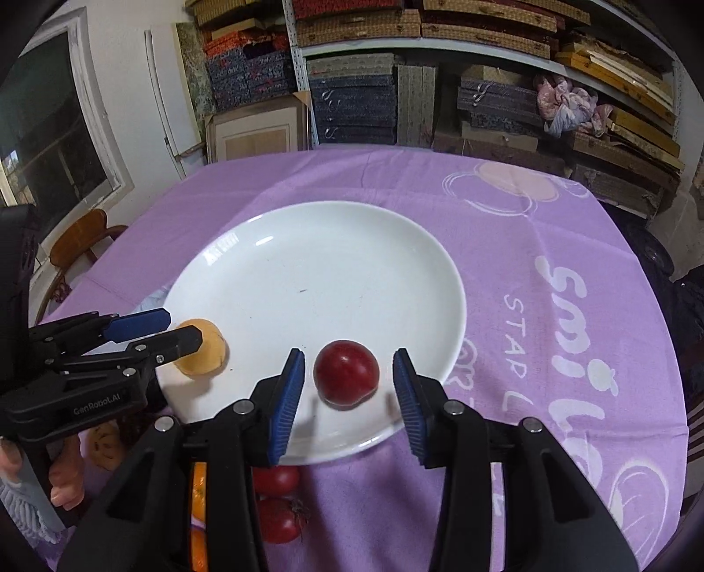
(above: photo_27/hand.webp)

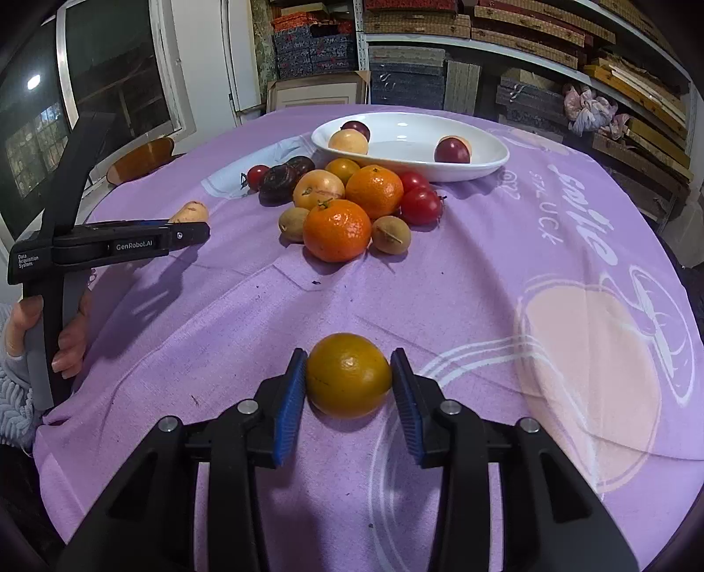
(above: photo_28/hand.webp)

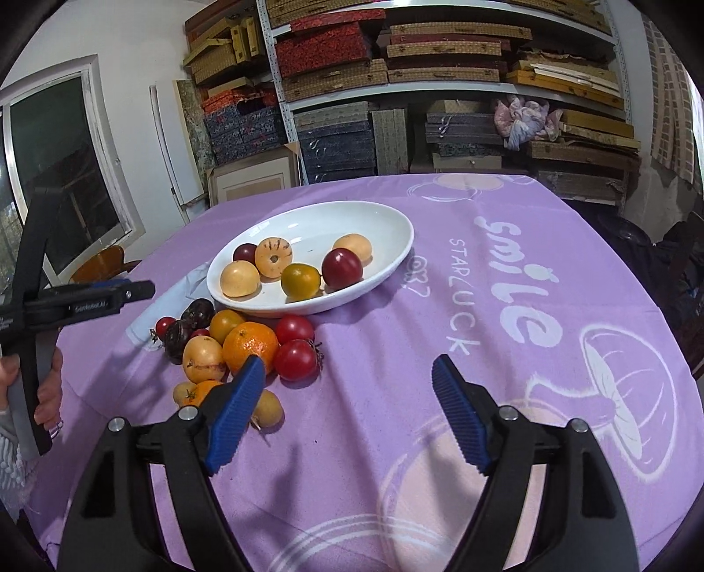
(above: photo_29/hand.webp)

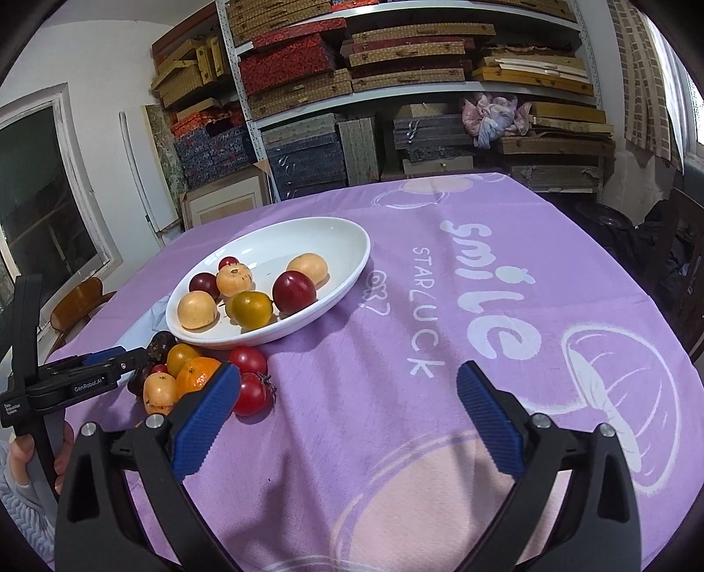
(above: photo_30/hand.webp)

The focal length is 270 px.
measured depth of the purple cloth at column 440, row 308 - 228 mm
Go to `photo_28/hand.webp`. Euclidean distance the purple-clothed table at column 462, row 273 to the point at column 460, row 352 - 64 mm
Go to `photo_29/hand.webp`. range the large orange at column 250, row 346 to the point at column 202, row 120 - 1845 mm
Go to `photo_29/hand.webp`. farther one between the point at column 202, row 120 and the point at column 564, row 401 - The point at column 202, row 120
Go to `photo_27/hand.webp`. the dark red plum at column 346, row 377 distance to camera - 147 mm
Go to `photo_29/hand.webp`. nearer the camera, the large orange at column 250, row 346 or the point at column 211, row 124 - The large orange at column 250, row 346
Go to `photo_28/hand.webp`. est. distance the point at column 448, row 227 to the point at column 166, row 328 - 234 mm
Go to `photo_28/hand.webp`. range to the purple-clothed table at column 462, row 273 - 179 mm
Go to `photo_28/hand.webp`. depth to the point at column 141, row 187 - 393 mm
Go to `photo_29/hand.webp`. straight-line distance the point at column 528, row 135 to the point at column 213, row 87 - 1881 mm
